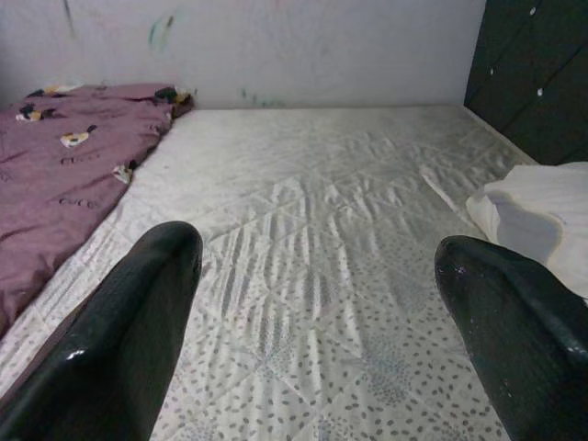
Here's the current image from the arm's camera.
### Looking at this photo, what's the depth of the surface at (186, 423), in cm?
The depth is 46.1 centimetres.

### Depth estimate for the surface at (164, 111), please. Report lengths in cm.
Around 132.3 centimetres.

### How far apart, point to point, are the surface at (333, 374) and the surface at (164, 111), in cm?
That's roughly 112.9 centimetres.

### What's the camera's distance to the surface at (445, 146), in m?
The depth is 1.153 metres.

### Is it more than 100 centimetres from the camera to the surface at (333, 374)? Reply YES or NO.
NO

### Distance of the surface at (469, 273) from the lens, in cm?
About 8.6 centimetres.

